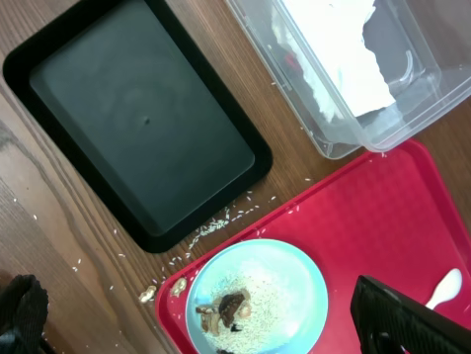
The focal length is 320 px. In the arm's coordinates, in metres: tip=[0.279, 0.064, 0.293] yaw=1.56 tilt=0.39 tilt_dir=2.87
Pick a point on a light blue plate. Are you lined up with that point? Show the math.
Light blue plate: pixel (280, 257)
Spot straight below the gripper: (171, 185)
Error right in the image ~ 0.143 m
Error up in the image ~ -0.094 m
Image right, in the arm's axes = (cos(yaw), sin(yaw)) = (cos(1.56), sin(1.56)) = (0.011, 1.000)
Image up, in the arm's axes = (-sin(yaw), cos(yaw)) = (-1.000, 0.011)
Move = error right * image right + error up * image up = 0.143 * (0.011, 1.000) + (-0.094) * (-1.000, 0.011) = (0.096, 0.142) m
New position = tip + move = (0.279, 0.064) + (0.096, 0.142) = (0.375, 0.206) m
Distance to move = sqrt(0.096**2 + 0.142**2) = 0.171 m
Lined up (within 0.02 m)? 0.171 >= 0.02, so no
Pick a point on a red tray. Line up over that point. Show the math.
Red tray: pixel (374, 225)
Spot straight below the gripper: (171, 185)
Error right in the image ~ 0.276 m
Error up in the image ~ -0.054 m
Image right, in the arm's axes = (cos(yaw), sin(yaw)) = (cos(1.56), sin(1.56)) = (0.011, 1.000)
Image up, in the arm's axes = (-sin(yaw), cos(yaw)) = (-1.000, 0.011)
Move = error right * image right + error up * image up = 0.276 * (0.011, 1.000) + (-0.054) * (-1.000, 0.011) = (0.057, 0.275) m
New position = tip + move = (0.279, 0.064) + (0.057, 0.275) = (0.336, 0.339) m
Distance to move = sqrt(0.057**2 + 0.275**2) = 0.281 m
Lined up before moving (within 0.02 m)? 0.281 >= 0.02, so no
